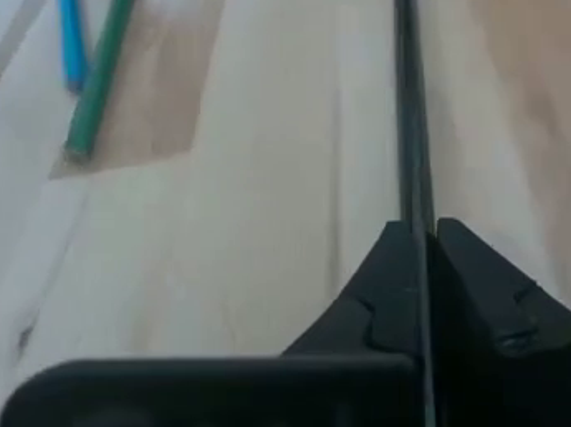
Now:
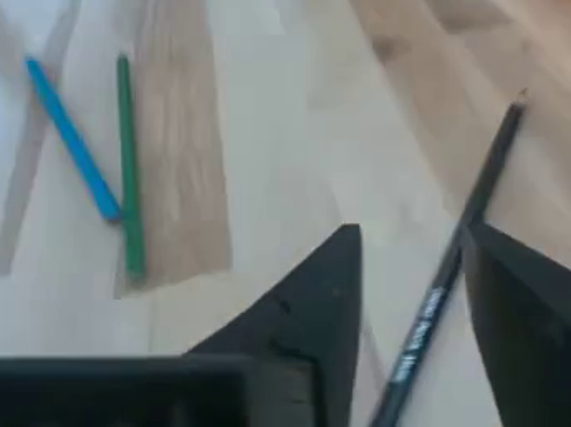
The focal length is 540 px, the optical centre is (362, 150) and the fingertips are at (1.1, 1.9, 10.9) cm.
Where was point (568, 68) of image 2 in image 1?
out of view
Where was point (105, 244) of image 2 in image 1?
[61, 112]
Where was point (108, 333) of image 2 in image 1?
[32, 221]
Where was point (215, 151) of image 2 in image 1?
[213, 18]
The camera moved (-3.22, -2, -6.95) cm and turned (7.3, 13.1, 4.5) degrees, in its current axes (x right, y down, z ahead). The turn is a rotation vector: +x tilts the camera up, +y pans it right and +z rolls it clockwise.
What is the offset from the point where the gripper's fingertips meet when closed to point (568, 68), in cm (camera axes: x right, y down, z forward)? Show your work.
Match in image 1: out of view, so can't triangulate
Estimated depth ≈ 26.9 cm
Right of the camera = (x - centre x) · depth / focal length = (568 - 362) · 26.9 / 540 = 10.3 cm
Down from the camera = (y - centre y) · depth / focal length = (68 - 150) · 26.9 / 540 = -4.1 cm
From the fingertips = (right, down, depth) - fingertips = (10.3, -4.1, 26.9) - (1.1, 1.9, 10.9) = (9.2, -6.0, 16.0) cm
Between the fingers? no
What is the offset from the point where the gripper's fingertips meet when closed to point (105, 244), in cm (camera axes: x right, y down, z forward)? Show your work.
Match in image 1: (61, 112)
Lens distortion: small
Without the rotation = (61, 112) rotated by (-7.3, -13.1, -4.5) degrees = (-129, 214)
Disparity in x = -129 - 105 = -234 px
Pixels from centre = -129 - 362 = -491 px
Depth = (focal length · move right - pixels from centre · move ahead) / disparity = (540 · (-3.22) - (-491) · (-6.95)) / (-234) = (-1738.8 - 3412.45) / (-234) = -5151.25 / (-234) = 22.0 cm
Right of the camera = (x - centre x) · depth / focal length = (105 - 362) · 22.0 / 540 = -10.5 cm
Down from the camera = (y - centre y) · depth / focal length = (244 - 150) · 22.0 / 540 = 3.8 cm
From the fingertips = (right, down, depth) - fingertips = (-10.5, 3.8, 22.0) - (1.1, 1.9, 10.9) = (-11.6, 1.9, 11.1) cm
Between the fingers? no
